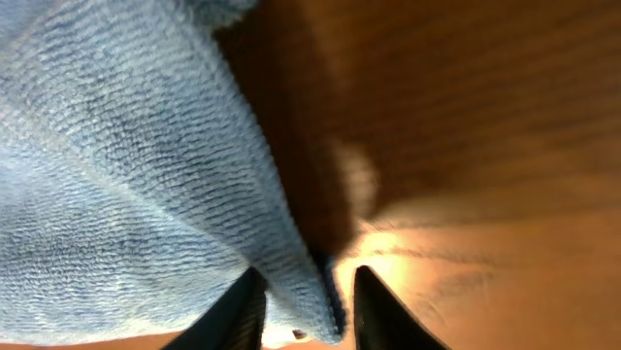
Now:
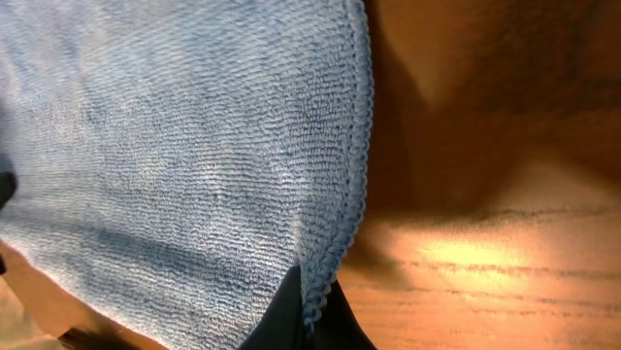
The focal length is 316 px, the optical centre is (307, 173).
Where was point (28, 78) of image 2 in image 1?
out of view
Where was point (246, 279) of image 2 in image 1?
out of view
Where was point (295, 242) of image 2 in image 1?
out of view
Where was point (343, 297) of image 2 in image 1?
on the gripper
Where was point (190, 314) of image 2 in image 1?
out of view
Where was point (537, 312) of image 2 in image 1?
out of view
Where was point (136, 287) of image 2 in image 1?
out of view
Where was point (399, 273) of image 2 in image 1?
out of view
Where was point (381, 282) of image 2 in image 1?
out of view
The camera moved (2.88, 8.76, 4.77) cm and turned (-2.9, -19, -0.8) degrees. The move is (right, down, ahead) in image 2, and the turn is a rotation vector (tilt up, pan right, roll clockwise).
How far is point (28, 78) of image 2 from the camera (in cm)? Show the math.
Same point in image 1: out of view, so can't triangulate
Depth by eye ≈ 19.0 cm
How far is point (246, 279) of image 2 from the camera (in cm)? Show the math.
Same point in image 1: out of view, so can't triangulate
Depth by eye ≈ 13.0 cm
